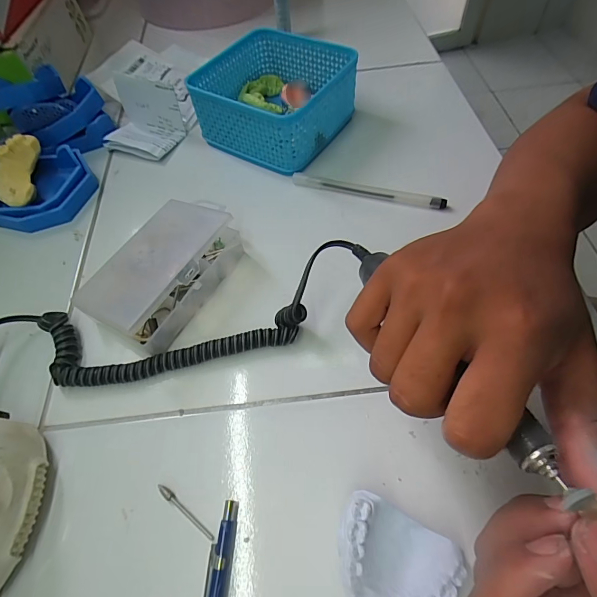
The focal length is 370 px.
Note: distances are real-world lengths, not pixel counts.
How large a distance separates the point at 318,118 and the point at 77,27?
1.346ft

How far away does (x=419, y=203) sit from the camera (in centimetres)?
33.3

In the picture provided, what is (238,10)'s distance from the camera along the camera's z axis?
0.597m

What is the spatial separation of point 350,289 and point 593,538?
0.200 metres

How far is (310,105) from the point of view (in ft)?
1.065

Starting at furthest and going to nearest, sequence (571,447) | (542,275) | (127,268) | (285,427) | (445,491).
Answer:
(127,268) > (285,427) > (445,491) > (542,275) > (571,447)

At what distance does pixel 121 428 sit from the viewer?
0.251 m

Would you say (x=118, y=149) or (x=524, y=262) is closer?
(x=524, y=262)

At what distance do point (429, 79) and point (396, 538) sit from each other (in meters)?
0.469

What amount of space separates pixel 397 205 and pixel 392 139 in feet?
0.358

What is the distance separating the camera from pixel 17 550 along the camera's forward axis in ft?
0.665

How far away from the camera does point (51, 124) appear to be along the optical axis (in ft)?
1.238

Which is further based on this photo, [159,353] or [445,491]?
[159,353]

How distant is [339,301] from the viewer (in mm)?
291

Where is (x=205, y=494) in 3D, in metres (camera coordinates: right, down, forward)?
(-0.057, 0.119, 0.227)

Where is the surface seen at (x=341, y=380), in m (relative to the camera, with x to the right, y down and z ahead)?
(0.030, 0.057, 0.257)

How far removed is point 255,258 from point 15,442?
0.665 ft

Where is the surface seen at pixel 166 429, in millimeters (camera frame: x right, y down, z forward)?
(-88, 87, 249)

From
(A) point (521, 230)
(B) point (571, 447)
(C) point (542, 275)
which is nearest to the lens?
(B) point (571, 447)

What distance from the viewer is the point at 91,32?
1.781ft

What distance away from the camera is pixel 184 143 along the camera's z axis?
406 millimetres

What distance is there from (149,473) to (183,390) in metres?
0.054

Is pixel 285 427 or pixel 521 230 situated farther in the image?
pixel 285 427
